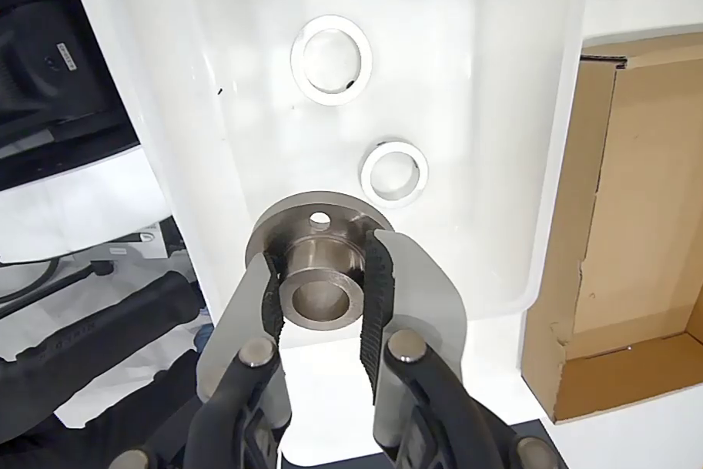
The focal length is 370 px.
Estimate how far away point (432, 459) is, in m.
0.074
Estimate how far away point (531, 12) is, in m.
0.231
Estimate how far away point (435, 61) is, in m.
0.240
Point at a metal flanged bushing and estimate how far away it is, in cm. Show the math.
Pixel: (314, 235)
Edges: (291, 320), (334, 193)
Span in pixels = sqrt((334 - 291)^2 + (320 - 193)^2) = 134 px
Actual span: about 4.8 cm
Distance from the camera = focal length * actual span / span in pixels = 370 * 4.8 / 134 = 13.3 cm
